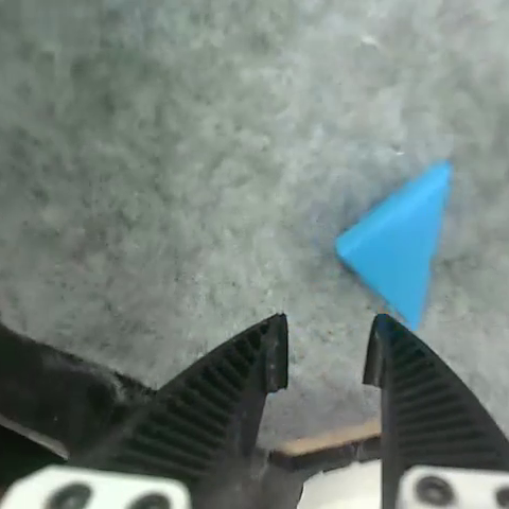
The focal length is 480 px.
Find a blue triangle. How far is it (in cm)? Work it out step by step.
Position in the image: (388, 248)
Edges: (350, 228), (436, 246)
Size in the image = √((436 - 350)² + (246 - 228)²) = 88 px
True size ≈ 2.4 cm
Depth = focal length · true size / size in the image = 480 · 2.4 / 88 = 13.1 cm
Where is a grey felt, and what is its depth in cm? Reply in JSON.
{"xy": [176, 154], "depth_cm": 12.1}
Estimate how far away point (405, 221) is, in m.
0.126
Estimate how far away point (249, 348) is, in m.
0.114
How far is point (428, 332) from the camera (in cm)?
15.2
